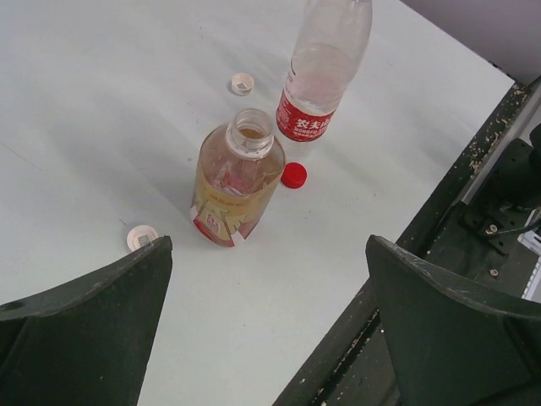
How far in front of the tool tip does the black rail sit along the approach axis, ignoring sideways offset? Looks like 8.3 inches.
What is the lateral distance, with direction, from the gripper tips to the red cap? Around 1.1 inches to the right.
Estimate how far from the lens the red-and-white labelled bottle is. Depth: 12.0 inches.
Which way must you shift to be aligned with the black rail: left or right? From what I can see, right.
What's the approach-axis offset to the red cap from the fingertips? I'd say 7.9 inches.
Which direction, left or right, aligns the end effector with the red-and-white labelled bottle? For the red-and-white labelled bottle, it's right.
